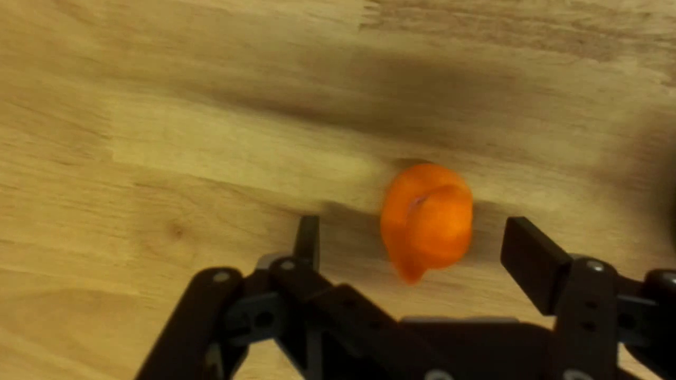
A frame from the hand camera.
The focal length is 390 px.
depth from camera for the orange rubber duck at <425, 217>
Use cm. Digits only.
14.9

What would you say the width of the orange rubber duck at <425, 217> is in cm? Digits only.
4.0

